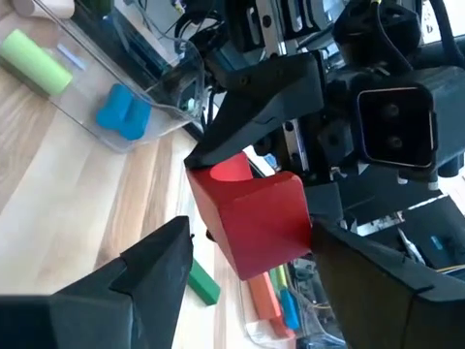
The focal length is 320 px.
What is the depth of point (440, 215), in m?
2.76
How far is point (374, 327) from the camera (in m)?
0.07
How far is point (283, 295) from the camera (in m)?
0.53
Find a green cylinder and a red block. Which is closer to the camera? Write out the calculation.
Green cylinder: pixel (18, 49), depth ≈ 28.0 cm
Red block: pixel (253, 209), depth ≈ 10.2 cm
Compare the depths: 10.2 < 28.0
Closer to the camera: red block
